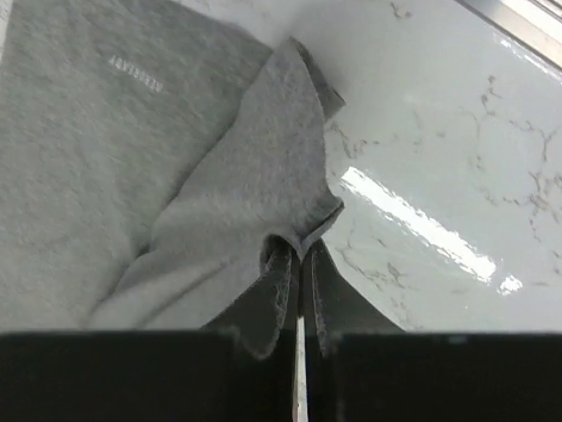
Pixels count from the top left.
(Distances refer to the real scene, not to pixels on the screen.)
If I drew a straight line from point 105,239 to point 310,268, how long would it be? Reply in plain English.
The 3D distance between point 105,239 and point 310,268 comes to 11.3 inches.
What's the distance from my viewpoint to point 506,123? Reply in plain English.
The distance between the lens and point 506,123 is 8.9 inches.
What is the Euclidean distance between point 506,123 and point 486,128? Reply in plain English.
In the real scene, point 506,123 and point 486,128 are separated by 0.4 inches, point to point.
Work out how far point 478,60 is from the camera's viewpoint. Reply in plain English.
Point 478,60 sits 8.5 inches from the camera.
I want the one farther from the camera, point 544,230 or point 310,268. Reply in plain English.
Of point 544,230 and point 310,268, the one farther from the camera is point 544,230.
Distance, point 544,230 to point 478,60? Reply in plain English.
The distance of point 544,230 from point 478,60 is about 3.9 inches.
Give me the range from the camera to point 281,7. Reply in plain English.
Point 281,7 has a depth from the camera of 9.3 inches.
